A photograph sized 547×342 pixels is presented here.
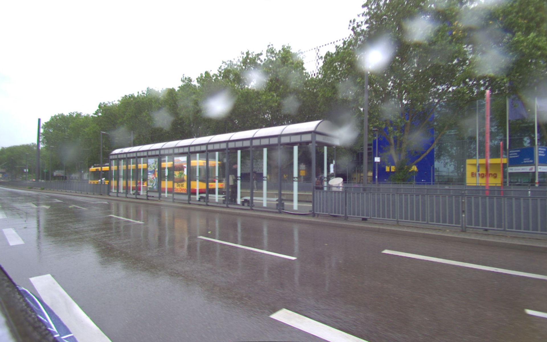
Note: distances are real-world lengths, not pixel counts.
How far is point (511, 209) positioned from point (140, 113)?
56.5 metres

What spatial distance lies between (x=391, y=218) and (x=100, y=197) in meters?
18.8

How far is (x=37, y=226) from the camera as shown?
8.85 meters

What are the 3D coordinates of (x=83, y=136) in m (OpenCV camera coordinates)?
(-43.71, -7.59, 66.93)

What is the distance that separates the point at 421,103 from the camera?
92.7 ft

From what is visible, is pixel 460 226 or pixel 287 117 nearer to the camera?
pixel 460 226

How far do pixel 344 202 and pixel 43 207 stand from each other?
15130 millimetres

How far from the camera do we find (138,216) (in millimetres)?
17052

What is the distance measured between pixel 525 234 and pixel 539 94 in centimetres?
2211

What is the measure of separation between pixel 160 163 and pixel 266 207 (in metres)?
6.81

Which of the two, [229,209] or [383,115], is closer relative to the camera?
[229,209]

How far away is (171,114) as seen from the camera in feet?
157

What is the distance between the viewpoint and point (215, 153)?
12.1 m

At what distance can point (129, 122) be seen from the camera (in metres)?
52.8

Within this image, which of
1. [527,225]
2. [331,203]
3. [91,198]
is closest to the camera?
[527,225]

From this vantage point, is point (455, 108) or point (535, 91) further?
point (455, 108)

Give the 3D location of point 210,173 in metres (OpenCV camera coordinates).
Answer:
(-2.52, 0.16, 12.19)

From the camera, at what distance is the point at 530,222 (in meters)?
5.68

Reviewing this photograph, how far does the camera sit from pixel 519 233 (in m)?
5.94

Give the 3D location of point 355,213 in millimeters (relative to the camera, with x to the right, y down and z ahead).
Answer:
(2443, 1192, 8017)

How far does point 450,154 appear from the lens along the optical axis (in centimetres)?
4877

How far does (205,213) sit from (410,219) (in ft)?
24.4

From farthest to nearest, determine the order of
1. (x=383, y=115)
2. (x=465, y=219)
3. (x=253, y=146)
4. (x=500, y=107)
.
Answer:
(x=500, y=107), (x=383, y=115), (x=253, y=146), (x=465, y=219)
